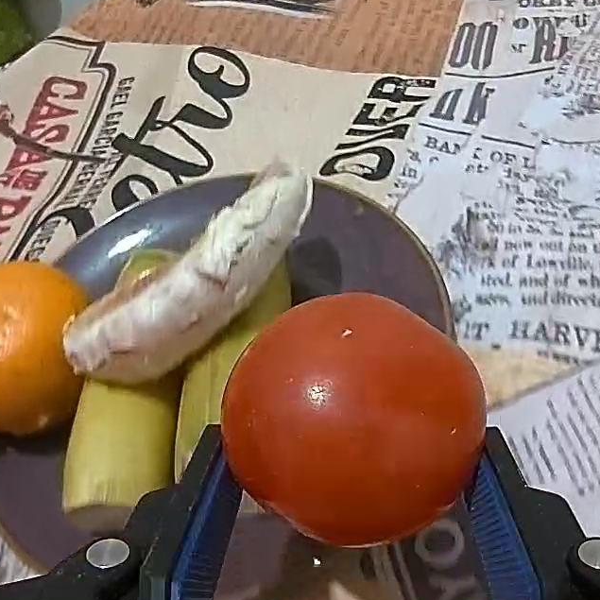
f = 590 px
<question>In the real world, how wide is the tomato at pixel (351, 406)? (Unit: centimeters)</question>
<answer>4.6 cm</answer>
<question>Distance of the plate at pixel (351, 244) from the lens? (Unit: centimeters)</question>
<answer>23.5 cm</answer>
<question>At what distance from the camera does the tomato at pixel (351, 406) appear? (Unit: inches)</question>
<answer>3.7 in</answer>
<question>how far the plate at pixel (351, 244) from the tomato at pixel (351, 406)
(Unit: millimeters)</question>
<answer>147 mm</answer>
